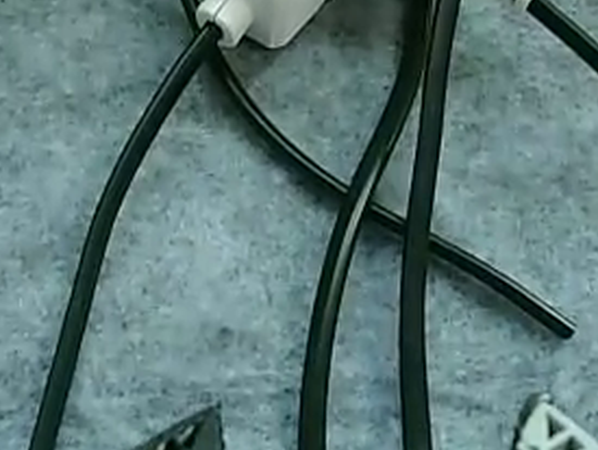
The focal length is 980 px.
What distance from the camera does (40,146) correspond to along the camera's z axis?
20.4cm

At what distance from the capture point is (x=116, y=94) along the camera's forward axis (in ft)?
0.694

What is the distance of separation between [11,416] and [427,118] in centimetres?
9.6

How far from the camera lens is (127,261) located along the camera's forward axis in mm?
194

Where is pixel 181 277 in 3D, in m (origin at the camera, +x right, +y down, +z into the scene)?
(-0.023, 0.010, 0.193)

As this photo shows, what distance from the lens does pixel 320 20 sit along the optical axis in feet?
0.729

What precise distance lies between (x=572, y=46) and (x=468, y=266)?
5.2cm

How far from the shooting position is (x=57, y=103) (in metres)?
0.209

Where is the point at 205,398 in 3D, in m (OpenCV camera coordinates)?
(-0.018, 0.033, 0.181)

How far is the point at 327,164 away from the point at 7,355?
75mm

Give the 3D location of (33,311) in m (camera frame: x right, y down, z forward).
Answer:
(-0.051, 0.017, 0.187)

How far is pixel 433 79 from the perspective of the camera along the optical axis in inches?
7.52

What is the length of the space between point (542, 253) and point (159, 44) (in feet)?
0.307

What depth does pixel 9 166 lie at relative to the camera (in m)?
0.201

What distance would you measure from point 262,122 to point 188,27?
0.033 metres

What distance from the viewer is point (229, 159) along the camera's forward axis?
8.14 inches

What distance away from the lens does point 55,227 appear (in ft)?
0.642
